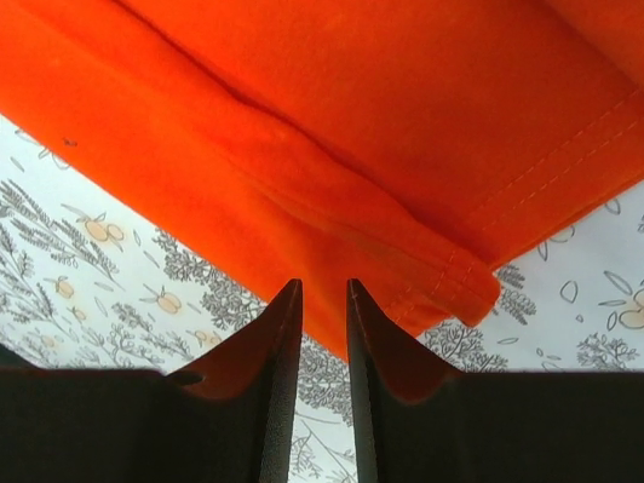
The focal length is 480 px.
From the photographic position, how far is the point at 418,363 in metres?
0.083

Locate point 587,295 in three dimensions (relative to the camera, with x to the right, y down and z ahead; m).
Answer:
(0.085, 0.017, 0.151)

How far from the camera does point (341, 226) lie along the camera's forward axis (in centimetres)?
14.3

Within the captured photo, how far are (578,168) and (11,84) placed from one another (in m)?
0.187

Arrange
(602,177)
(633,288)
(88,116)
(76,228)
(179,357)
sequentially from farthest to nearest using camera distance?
(179,357) → (76,228) → (88,116) → (633,288) → (602,177)

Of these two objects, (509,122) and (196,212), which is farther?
(196,212)

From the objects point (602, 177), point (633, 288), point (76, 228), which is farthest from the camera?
point (76, 228)

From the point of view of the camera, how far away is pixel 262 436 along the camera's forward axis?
0.075 m

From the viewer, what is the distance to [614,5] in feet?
0.318

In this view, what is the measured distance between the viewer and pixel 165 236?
20.2 cm

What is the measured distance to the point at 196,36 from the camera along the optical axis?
0.455ft

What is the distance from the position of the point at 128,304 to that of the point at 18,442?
0.743 feet

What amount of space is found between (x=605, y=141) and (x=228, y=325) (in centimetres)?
17.1

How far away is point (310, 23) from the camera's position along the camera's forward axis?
0.126 m

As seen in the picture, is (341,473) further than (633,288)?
Yes

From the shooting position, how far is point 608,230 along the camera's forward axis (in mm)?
135

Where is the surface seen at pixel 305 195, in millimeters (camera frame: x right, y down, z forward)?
(-5, -14, 145)

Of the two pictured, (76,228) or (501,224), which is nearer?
(501,224)

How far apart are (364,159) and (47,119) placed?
11.6cm

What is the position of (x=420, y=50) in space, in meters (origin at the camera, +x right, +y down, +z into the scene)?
(0.025, -0.049, 0.121)

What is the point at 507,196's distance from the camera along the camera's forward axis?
0.443 ft

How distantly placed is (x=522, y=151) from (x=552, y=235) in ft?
0.096
